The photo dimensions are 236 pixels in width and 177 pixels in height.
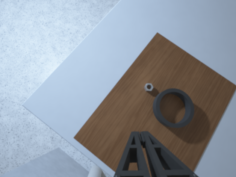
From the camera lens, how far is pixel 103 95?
1.135 ft

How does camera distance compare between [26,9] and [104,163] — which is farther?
[26,9]

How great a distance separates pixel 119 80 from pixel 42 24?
1.38 m

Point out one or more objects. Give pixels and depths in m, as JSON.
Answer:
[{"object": "nut", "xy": [150, 85], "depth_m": 0.353}]

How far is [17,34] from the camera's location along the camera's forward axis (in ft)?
4.24

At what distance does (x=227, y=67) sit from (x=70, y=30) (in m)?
1.33

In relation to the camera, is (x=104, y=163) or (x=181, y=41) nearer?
(x=104, y=163)

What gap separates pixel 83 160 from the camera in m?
1.07

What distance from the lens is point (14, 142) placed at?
1064mm

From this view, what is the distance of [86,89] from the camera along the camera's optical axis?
34.7cm

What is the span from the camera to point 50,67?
123.3 centimetres

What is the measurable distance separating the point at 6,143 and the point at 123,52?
123.2cm

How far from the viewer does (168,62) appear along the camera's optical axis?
1.247 feet

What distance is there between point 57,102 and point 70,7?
1.42 meters

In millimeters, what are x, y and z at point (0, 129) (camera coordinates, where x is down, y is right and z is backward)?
(327, -930, -1080)

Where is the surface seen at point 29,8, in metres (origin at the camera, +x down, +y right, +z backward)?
(-0.805, -0.894, -1.369)

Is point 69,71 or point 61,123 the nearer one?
point 61,123

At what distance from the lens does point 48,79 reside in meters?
0.35
